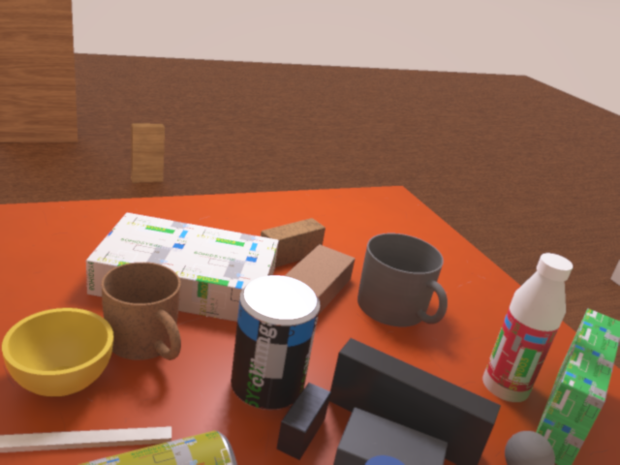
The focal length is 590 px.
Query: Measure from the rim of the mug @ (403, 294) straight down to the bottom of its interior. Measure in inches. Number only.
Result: 2.9
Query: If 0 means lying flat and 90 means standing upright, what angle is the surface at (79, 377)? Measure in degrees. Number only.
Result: 83
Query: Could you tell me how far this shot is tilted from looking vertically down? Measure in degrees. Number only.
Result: 62
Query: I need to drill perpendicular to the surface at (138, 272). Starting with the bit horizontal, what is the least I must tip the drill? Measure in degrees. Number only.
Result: 1
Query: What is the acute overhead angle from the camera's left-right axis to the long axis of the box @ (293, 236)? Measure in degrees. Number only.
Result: 39
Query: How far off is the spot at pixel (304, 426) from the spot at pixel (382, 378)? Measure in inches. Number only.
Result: 3.4
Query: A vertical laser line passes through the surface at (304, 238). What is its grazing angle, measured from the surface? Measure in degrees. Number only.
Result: 1
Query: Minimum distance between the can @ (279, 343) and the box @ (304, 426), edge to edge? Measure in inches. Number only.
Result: 0.3
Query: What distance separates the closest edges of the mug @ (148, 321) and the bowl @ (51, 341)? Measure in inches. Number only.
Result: 0.3
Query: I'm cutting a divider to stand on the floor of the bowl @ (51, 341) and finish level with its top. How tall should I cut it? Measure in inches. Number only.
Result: 1.9
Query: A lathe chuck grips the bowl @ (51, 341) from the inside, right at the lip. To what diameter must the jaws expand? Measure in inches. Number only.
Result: 3.3
